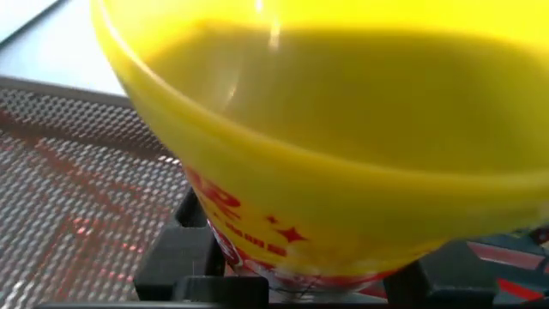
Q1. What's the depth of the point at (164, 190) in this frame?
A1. Estimated at 0.341 m.

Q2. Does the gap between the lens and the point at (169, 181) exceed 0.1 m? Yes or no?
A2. Yes

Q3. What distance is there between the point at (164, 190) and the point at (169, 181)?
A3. Around 0.014 m, point to point.

